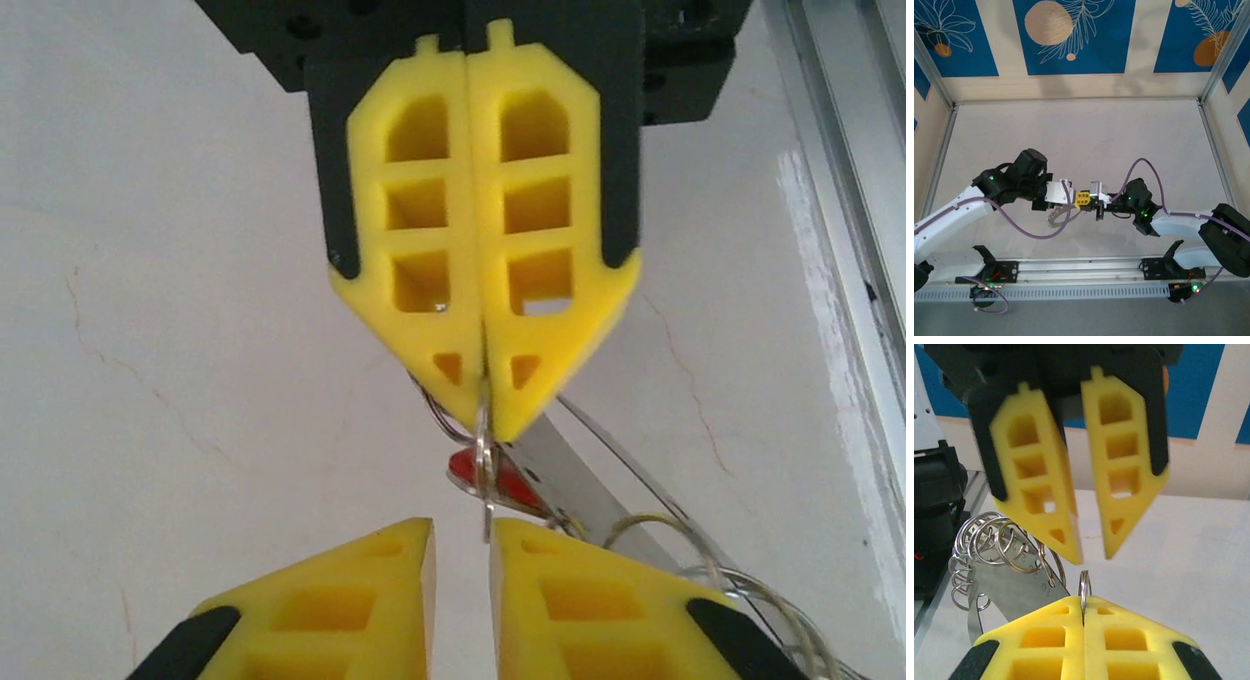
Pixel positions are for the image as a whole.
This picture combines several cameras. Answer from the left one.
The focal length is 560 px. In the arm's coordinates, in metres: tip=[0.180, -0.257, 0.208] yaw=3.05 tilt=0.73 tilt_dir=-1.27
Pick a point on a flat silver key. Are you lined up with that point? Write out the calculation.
Flat silver key: pixel (595, 495)
Where the gripper would land if lowered straight down: (591, 491)
Offset right in the picture ≈ 0.002 m
Offset up in the picture ≈ -0.001 m
Picture right, in the arm's axes = (cos(yaw), sin(yaw)) = (cos(3.05), sin(3.05)) = (-0.996, 0.091)
Picture up, in the arm's axes = (-sin(yaw), cos(yaw)) = (-0.091, -0.996)
Move = offset right * picture right + offset up * picture up = 0.002 * (-0.996, 0.091) + (-0.001) * (-0.091, -0.996) = (-0.002, 0.001) m
Target = tip + move = (0.180, -0.257) + (-0.002, 0.001) = (0.178, -0.256) m
Length of the move = sqrt((-0.002)^2 + 0.001^2) = 0.002 m
Lined up (within 0.02 m)? 0.002 < 0.02, so yes
